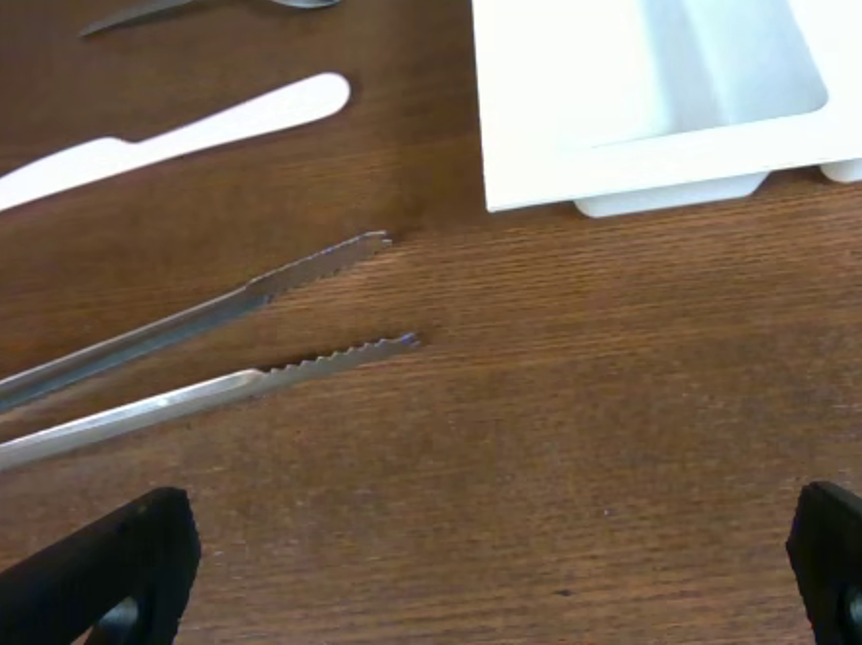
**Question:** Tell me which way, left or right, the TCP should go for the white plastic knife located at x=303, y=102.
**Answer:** left

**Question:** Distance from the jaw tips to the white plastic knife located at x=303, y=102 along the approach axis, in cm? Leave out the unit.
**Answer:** 19.3

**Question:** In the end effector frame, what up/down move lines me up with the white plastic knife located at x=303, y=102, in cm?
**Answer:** 3.0 up

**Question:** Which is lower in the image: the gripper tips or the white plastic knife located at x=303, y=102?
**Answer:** the gripper tips

